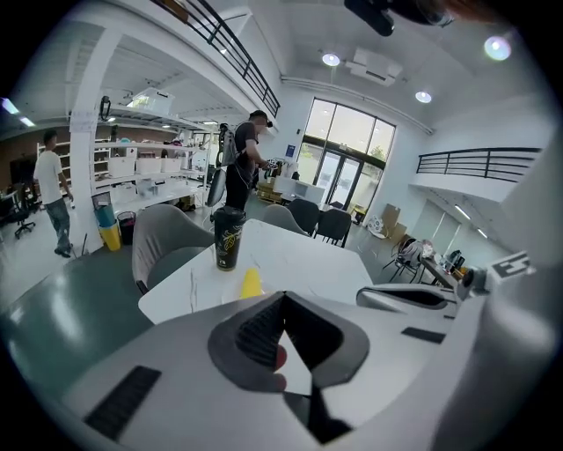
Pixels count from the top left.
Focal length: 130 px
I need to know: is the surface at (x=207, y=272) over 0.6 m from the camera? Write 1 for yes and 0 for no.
0
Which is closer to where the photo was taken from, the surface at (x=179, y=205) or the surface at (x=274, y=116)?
surface at (x=179, y=205)
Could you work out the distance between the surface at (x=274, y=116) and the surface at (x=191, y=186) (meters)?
4.1
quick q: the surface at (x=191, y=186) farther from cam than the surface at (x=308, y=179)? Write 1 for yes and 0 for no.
0
